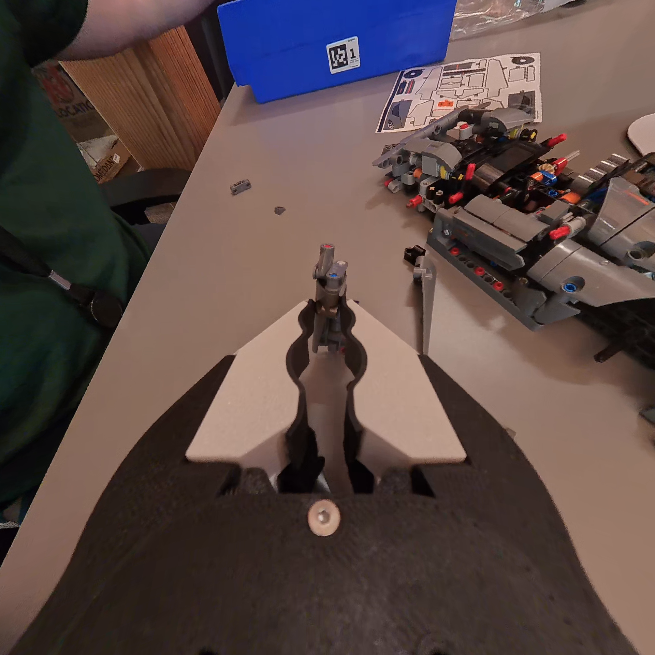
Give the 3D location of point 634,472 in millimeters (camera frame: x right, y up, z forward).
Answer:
(145, -68, 130)

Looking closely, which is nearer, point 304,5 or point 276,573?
point 276,573

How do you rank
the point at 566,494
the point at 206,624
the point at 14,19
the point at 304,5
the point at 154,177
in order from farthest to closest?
the point at 154,177
the point at 304,5
the point at 14,19
the point at 566,494
the point at 206,624

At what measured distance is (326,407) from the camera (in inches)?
6.89

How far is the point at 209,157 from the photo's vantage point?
367 mm

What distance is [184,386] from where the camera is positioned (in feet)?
0.669

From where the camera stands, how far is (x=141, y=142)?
58.7 cm

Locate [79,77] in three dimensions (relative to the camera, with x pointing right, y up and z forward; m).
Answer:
(-0.446, 0.451, 0.495)

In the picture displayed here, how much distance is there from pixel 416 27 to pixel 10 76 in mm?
410

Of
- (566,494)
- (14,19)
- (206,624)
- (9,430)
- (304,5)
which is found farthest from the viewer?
(304,5)

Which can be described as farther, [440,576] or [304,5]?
[304,5]

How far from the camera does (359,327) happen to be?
4.31 inches

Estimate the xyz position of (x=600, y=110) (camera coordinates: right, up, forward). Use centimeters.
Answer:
(25.3, 20.1, 25.4)

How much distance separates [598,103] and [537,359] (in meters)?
0.282

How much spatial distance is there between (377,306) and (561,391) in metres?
0.117

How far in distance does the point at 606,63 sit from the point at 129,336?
54.5 cm

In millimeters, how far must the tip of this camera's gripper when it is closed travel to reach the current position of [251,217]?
185

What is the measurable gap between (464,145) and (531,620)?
0.270 metres

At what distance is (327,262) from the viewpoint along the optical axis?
13.2 cm

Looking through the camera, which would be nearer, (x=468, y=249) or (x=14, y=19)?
(x=468, y=249)

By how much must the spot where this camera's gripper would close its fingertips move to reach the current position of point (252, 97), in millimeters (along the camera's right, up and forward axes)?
(-119, 348, 281)

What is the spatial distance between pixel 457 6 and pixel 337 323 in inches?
19.90

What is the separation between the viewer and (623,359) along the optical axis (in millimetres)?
154

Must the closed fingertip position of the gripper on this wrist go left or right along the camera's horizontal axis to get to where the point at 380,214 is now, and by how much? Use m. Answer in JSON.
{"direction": "right", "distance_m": 0.048}

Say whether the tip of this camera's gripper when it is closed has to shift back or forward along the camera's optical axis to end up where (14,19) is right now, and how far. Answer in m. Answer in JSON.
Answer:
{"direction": "forward", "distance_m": 0.080}

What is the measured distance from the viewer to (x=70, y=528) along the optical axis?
170 mm

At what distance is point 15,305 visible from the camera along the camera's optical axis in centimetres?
20.5
